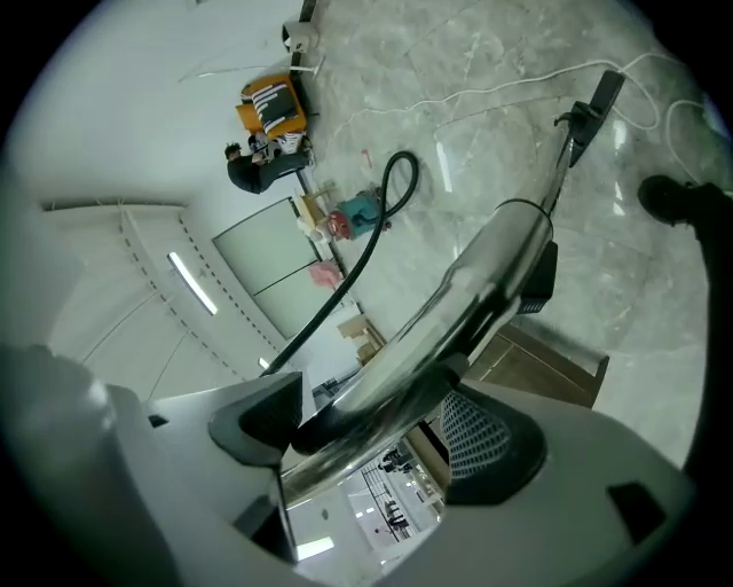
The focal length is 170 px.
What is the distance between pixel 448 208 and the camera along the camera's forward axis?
77.2 centimetres

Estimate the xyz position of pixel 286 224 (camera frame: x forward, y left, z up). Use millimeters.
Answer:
(3835, 1973, 1705)

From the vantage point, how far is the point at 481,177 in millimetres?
531

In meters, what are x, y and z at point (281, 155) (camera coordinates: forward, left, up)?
(1.769, 1.133, 1.813)

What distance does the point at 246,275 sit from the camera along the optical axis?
3.865 meters

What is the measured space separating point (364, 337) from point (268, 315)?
319.2cm

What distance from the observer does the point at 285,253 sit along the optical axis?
410.7 cm

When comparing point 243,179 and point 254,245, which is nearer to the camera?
point 243,179

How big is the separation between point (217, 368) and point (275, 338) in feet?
8.612

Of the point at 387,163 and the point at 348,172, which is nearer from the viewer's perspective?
the point at 387,163

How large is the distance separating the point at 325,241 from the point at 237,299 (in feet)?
8.859

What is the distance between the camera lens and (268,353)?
4.091m

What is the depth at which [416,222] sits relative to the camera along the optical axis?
106.6cm

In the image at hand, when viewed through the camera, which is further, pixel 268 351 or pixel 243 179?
pixel 268 351

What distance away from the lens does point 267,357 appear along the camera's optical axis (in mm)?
3909

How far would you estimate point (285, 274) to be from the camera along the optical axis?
14.117 ft

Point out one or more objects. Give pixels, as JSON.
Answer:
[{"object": "shiny metal tube", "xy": [457, 322]}]

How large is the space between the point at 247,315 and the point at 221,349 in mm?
1962
